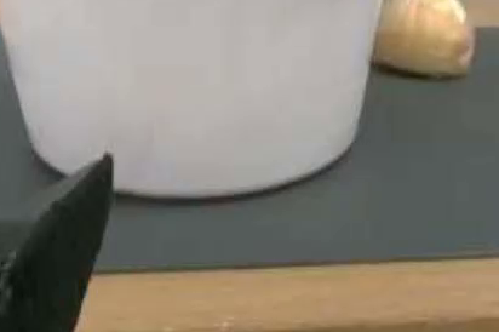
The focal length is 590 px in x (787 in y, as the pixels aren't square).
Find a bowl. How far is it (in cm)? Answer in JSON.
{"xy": [184, 47], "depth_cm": 26.7}
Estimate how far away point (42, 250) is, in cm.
10.2
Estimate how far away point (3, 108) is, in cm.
39.9
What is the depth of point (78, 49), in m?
0.27
